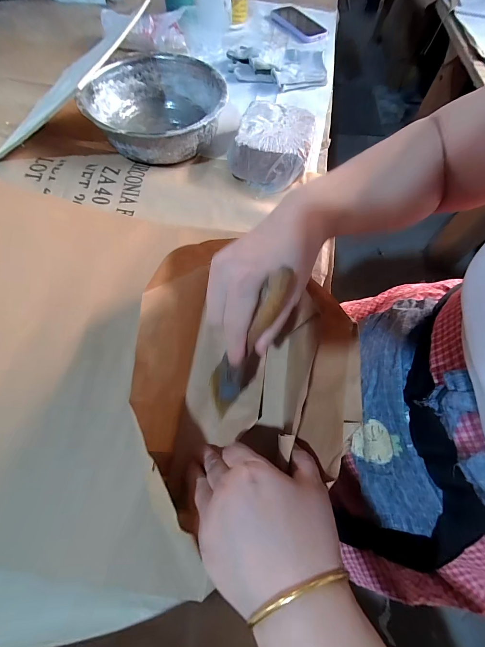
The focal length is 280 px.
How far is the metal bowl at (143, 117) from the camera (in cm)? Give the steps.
Edge pixels: (76, 102), (227, 102)
Actual size ≈ 24.7 cm
Size in the image = 227 - 76 = 151 px
Distance from the camera = focal length × actual size / size in the image = 280 × 24.7 / 151 = 45.8 cm
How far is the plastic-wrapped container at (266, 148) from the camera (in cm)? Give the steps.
Edge pixels: (288, 105), (258, 195)
Actual size ≈ 15.1 cm
Size in the image = √((288 - 258)² + (195 - 105)²) = 95 px
Distance from the camera = focal length × actual size / size in the image = 280 × 15.1 / 95 = 44.5 cm
